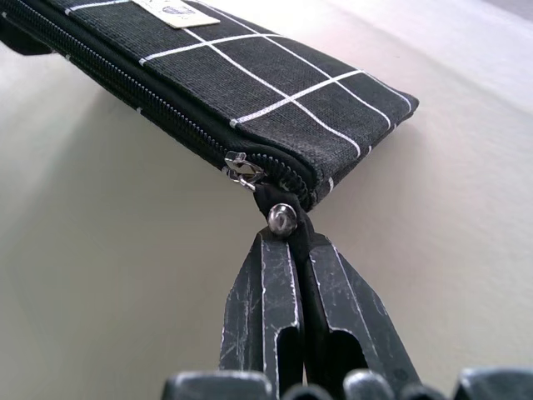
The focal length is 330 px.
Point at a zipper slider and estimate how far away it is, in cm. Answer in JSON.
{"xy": [241, 171], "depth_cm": 9.7}
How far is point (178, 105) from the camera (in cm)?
10.1
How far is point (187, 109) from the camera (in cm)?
10.0
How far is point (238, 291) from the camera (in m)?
0.067
